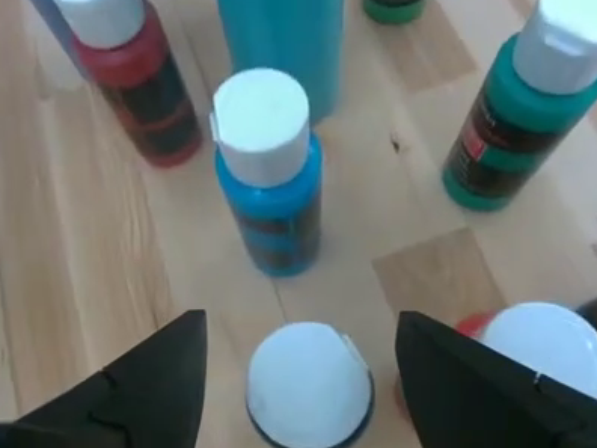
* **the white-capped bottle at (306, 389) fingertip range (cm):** 1.4
